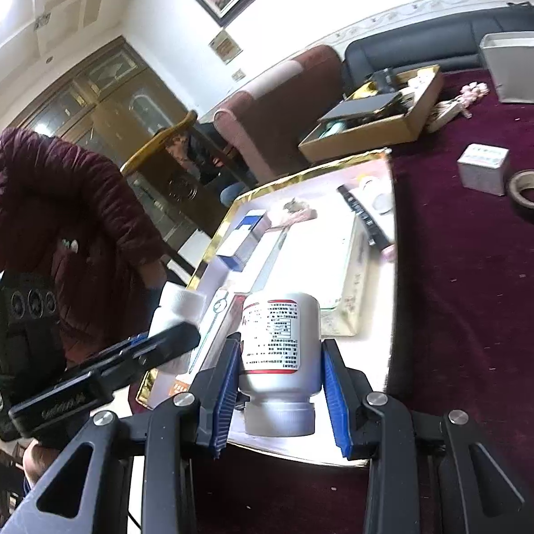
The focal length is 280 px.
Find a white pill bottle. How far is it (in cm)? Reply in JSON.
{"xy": [279, 376], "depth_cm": 9.8}
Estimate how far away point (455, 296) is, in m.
0.178
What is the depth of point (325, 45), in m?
1.366
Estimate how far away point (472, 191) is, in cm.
22.4
